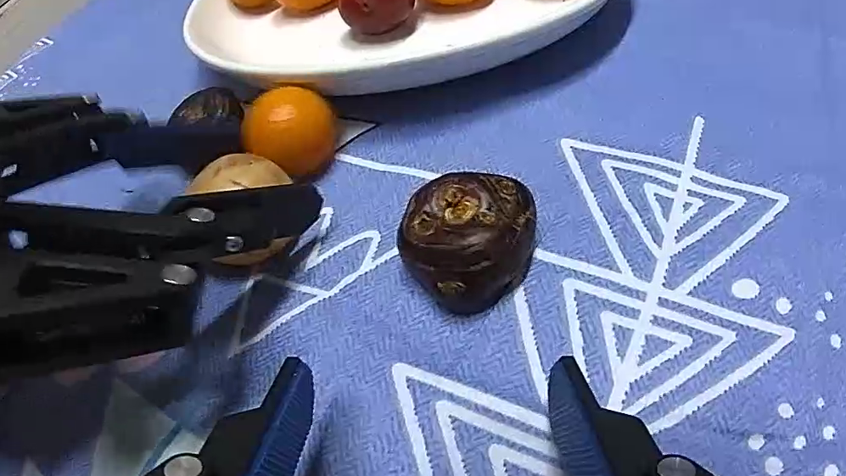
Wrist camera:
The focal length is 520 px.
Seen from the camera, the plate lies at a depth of 26.9 centimeters.
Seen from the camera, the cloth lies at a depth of 16.6 centimeters.
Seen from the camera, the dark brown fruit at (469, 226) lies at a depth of 14.6 centimeters.
